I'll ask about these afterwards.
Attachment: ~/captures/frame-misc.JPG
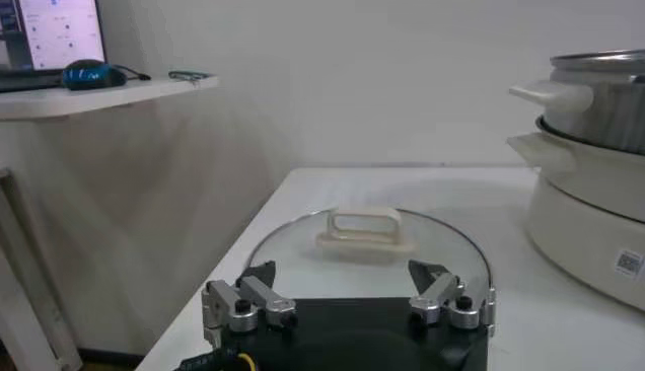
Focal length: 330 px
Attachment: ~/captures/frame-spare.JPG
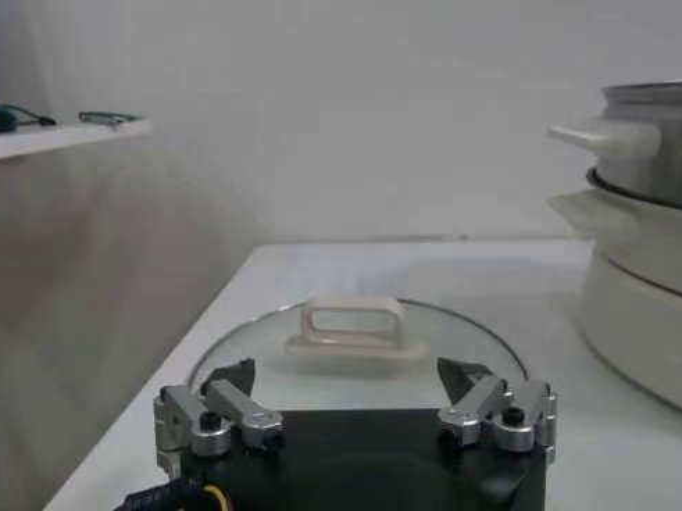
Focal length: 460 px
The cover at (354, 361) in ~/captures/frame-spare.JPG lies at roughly 16.1 in from the camera.
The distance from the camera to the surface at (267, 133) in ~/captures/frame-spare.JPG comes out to 27.2 in.
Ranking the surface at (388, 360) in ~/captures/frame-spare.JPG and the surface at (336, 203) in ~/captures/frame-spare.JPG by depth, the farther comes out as the surface at (336, 203) in ~/captures/frame-spare.JPG.
